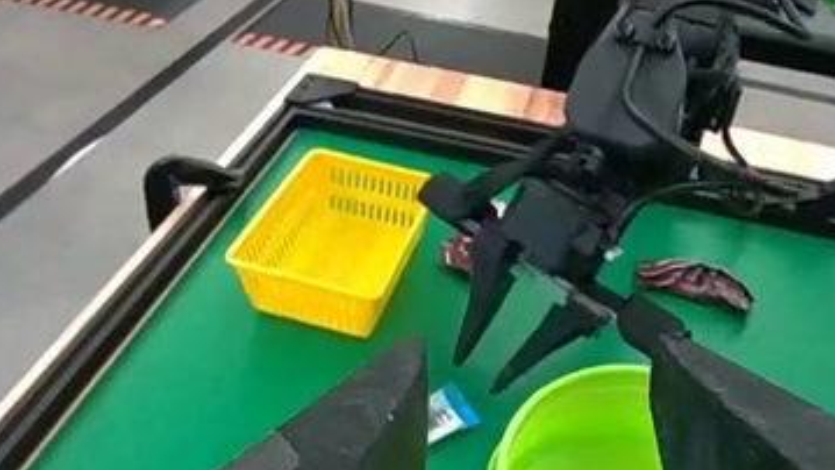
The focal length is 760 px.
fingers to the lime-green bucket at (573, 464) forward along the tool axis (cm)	25.0
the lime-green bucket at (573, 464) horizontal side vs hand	right
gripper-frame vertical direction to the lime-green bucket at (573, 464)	down
